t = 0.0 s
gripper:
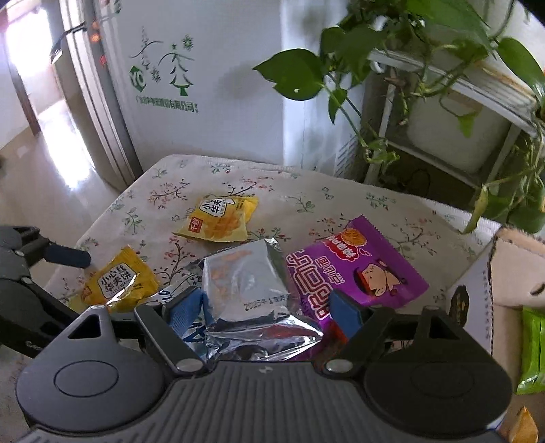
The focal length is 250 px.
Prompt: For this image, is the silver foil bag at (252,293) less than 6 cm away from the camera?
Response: Nope

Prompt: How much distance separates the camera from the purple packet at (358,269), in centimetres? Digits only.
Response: 16.9

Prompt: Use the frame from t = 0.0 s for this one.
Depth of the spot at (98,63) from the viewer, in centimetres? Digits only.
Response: 43.3

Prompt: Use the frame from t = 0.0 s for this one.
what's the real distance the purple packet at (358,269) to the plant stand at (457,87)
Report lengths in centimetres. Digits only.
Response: 18.3

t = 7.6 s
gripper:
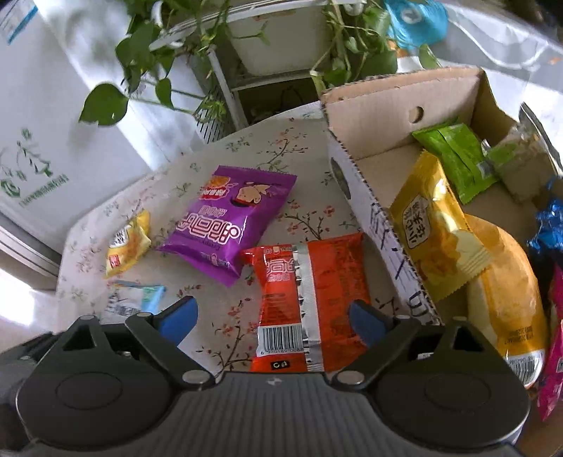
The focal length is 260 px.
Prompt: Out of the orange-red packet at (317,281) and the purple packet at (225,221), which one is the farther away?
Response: purple packet

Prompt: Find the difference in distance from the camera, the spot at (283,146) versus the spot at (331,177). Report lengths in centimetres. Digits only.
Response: 4.2

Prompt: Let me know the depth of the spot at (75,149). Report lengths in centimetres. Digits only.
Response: 26.3

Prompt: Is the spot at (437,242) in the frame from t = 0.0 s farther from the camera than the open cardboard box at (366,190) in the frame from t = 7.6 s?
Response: Yep

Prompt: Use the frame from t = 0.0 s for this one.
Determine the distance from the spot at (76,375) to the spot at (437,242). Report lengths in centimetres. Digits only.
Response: 29.5

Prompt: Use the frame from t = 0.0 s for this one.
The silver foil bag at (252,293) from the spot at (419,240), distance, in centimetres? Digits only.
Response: 19.3

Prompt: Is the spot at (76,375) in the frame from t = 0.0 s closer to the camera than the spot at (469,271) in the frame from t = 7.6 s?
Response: Yep

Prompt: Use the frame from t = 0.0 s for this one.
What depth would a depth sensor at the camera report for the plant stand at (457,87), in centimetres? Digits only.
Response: 14.2

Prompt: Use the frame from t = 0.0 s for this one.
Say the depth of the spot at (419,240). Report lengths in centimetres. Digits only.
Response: 22.8

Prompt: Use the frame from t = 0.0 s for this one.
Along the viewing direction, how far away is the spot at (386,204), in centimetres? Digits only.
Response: 26.5

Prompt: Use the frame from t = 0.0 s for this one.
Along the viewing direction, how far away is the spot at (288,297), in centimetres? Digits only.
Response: 13.1

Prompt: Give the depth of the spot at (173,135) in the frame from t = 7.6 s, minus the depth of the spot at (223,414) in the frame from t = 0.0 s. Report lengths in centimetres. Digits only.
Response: 32.4

